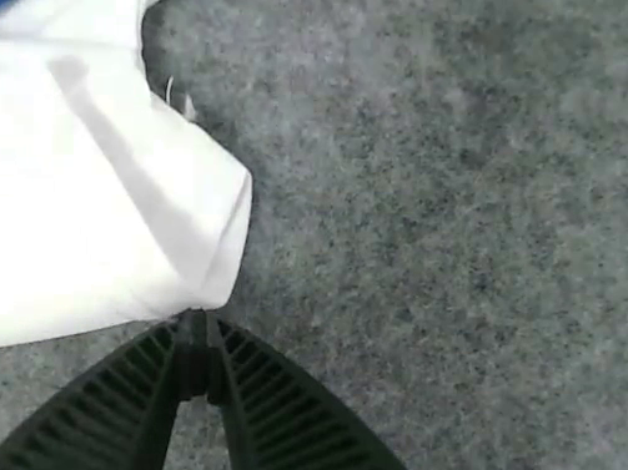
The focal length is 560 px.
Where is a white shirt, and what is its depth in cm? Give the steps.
Location: (20, 222)
Opposite edges: (3, 6), (53, 337)
Size in the image = sqrt((53 - 3)^2 + (337 - 6)^2) = 335 px
Actual size ≈ 8.2 cm
Distance = focal length * actual size / size in the image = 560 * 8.2 / 335 = 13.7 cm
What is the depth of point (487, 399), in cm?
13.7
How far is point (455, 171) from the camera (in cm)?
14.2
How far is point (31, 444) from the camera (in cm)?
8.6
